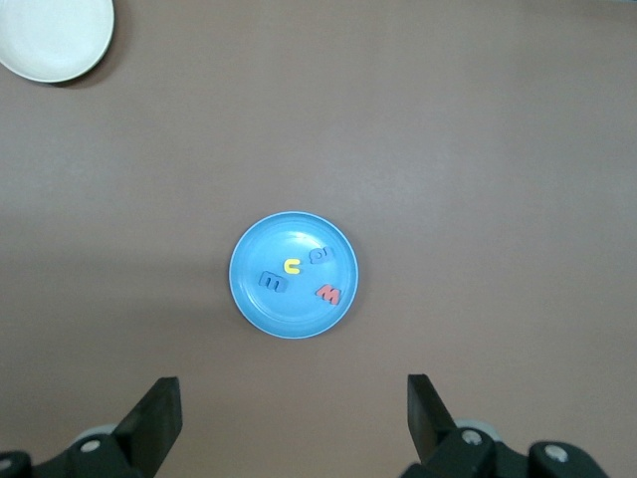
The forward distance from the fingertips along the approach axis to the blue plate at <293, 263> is 444 mm.
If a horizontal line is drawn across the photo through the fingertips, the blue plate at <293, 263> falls above it.
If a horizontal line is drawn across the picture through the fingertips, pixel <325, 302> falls above it.
